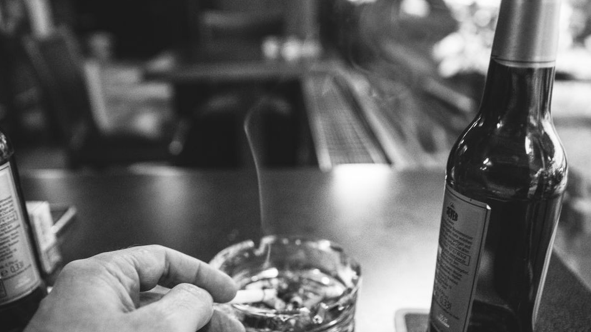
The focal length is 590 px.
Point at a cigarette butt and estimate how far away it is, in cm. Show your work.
Position in the image: (252, 296)
Endpoints: (229, 301), (277, 292)
Apparent span = √((277 - 229)² + (301 - 292)²) = 49 px
True span ≈ 3.4 cm
Distance = focal length × true span / apparent span = 590 × 3.4 / 49 = 40.9 cm
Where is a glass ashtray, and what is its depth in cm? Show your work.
Position in the image: (291, 292)
Endpoints: (209, 263), (355, 306)
Apparent span = √((355 - 209)² + (306 - 263)²) = 152 px
True span ≈ 10.8 cm
Distance = focal length × true span / apparent span = 590 × 10.8 / 152 = 41.9 cm
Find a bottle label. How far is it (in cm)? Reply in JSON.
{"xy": [458, 264], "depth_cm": 32.7}
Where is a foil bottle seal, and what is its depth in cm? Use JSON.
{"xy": [527, 28], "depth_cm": 28.4}
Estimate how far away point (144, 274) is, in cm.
33.1
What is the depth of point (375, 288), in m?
0.455
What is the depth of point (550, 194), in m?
0.310
